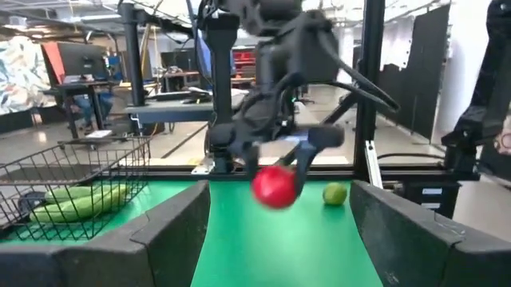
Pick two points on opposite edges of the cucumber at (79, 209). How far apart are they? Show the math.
Real span: about 4.2 cm
Opposite edges: (77, 198), (82, 218)
Span in pixels = sqrt((82 - 77)^2 + (218 - 198)^2) = 21 px
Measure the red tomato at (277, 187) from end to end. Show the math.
Real span: about 6.2 cm
Opposite edges: (251, 187), (294, 187)
Span in pixels = 294 - 251 = 43 px
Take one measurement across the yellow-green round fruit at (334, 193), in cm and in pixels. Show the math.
Real span: about 4.6 cm
Opposite edges: (334, 182), (334, 205)
Span in pixels = 205 - 182 = 23 px
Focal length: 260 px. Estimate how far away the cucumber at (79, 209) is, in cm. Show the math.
Depth = focal length * real span / span in pixels = 260 * 4.2 / 21 = 52.0 cm
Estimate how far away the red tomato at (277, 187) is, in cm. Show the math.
Depth = focal length * real span / span in pixels = 260 * 6.2 / 43 = 37.5 cm
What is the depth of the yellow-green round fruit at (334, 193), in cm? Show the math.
Depth = focal length * real span / span in pixels = 260 * 4.6 / 23 = 52.0 cm
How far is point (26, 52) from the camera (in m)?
4.52
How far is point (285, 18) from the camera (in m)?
0.32
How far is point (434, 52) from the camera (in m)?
3.58
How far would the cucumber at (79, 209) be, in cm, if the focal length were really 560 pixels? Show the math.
Depth = focal length * real span / span in pixels = 560 * 4.2 / 21 = 112.0 cm
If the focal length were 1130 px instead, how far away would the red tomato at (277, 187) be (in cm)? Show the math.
Depth = focal length * real span / span in pixels = 1130 * 6.2 / 43 = 162.9 cm
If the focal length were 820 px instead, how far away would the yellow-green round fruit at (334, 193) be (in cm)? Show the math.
Depth = focal length * real span / span in pixels = 820 * 4.6 / 23 = 164.0 cm
